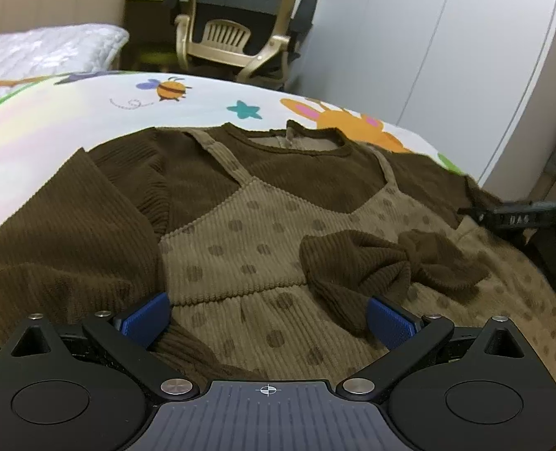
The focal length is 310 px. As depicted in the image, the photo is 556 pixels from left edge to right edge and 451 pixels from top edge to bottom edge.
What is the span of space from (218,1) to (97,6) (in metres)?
0.525

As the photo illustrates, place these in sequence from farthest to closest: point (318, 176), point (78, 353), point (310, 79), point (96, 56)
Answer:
point (310, 79)
point (96, 56)
point (318, 176)
point (78, 353)

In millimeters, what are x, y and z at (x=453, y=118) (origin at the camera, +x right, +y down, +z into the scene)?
(539, -329, 811)

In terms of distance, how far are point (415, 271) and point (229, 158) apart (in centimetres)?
16.1

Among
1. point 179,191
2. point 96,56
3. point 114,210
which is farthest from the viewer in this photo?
point 96,56

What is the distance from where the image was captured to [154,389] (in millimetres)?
59

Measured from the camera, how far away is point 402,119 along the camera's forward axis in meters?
1.003

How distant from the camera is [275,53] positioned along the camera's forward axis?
1047 millimetres

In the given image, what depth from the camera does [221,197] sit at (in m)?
0.209

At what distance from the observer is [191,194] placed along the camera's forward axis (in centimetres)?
20.0

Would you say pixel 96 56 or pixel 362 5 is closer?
pixel 96 56

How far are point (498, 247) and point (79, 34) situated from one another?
1111mm

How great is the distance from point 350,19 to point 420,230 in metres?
1.299

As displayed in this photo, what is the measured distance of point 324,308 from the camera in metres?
0.154

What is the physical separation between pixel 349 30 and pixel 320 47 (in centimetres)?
24.3

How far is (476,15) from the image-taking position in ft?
2.062

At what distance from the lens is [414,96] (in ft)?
3.067

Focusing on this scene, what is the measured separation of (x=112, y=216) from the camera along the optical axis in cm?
14.9

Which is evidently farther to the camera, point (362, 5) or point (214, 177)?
point (362, 5)

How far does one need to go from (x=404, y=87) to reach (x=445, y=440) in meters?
1.145

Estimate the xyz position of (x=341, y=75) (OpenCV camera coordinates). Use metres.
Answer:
(0.290, -0.675, 1.275)

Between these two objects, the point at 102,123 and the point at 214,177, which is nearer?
the point at 214,177

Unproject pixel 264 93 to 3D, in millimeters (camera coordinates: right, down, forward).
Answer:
(-18, -192, 427)
